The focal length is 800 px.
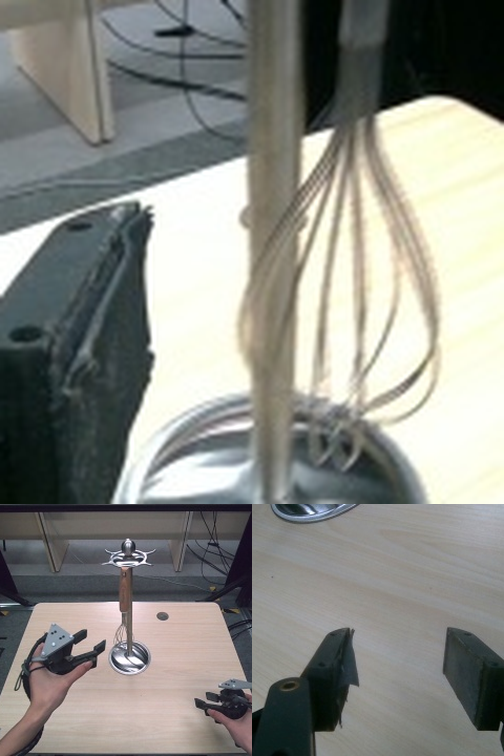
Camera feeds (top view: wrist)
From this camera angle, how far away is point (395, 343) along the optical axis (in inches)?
18.77

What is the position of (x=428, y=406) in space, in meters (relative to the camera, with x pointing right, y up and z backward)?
(0.097, -0.084, -0.439)

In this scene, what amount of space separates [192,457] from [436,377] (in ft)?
0.480

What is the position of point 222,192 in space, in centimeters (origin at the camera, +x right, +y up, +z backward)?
(-2.2, 4.6, -61.1)

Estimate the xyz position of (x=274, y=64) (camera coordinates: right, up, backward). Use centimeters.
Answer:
(0.7, 5.7, -24.1)

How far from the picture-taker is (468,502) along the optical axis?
1.273ft

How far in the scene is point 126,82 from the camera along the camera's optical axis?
84.45 inches

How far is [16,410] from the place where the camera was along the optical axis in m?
0.073

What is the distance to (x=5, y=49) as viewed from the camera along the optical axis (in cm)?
228.1

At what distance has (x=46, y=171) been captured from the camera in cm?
178.0

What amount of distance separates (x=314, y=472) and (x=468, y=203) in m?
0.280

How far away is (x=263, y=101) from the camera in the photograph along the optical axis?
0.248 metres

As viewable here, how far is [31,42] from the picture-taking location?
78.04 inches

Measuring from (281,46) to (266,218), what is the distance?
0.062m

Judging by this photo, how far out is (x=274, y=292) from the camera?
294 millimetres
